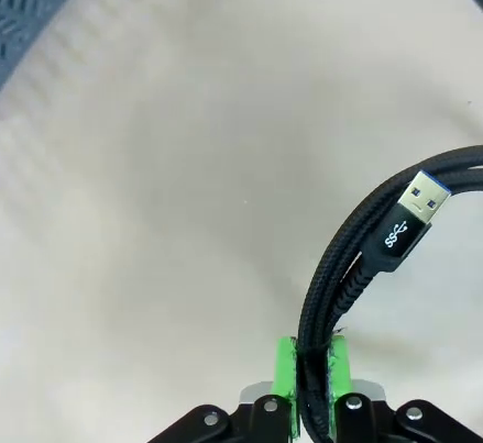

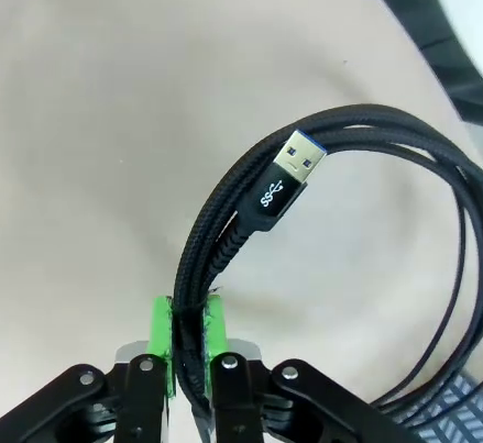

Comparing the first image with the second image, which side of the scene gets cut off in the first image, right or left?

right

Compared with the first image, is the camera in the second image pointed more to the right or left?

right

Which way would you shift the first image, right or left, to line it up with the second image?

left

